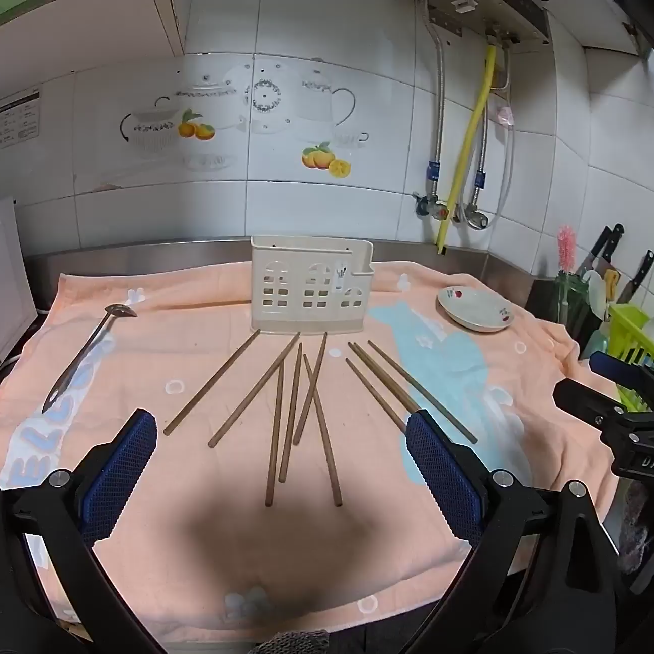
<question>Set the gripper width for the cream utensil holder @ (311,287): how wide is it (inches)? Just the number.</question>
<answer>7.4</answer>
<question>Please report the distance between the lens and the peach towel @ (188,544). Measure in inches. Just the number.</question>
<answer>8.0</answer>
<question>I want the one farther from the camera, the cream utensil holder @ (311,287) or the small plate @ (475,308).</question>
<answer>small plate</answer>
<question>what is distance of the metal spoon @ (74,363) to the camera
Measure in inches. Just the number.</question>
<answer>14.3</answer>
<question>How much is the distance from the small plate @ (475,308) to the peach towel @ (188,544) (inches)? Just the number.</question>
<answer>27.3</answer>
